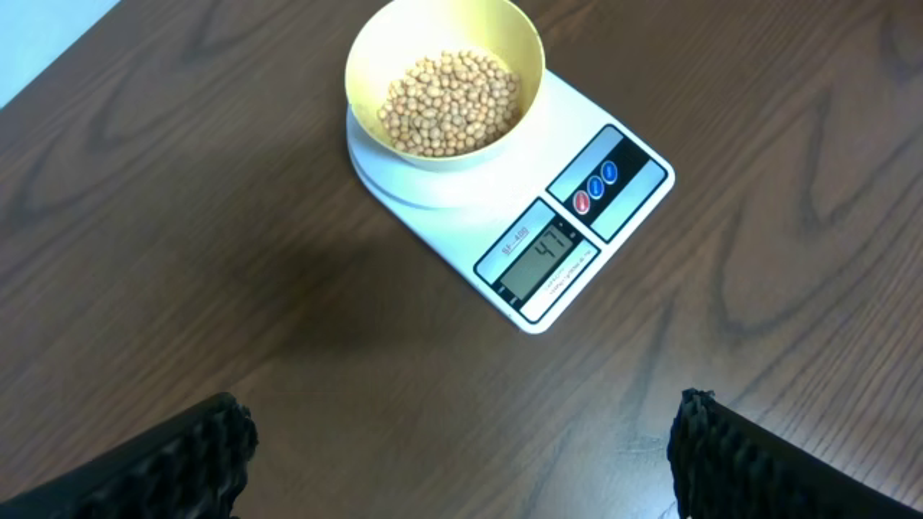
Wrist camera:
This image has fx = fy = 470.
**How far do I need to slide sideways to line up with the white scale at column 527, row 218?**
right: 42 mm

**How far do I need to slide sideways to line up with the pale yellow bowl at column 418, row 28?**
left: 30 mm

**Robot self-check: advance 500 mm in gripper direction; still short of the white scale? Write 1 for yes and 0 for no.**
0

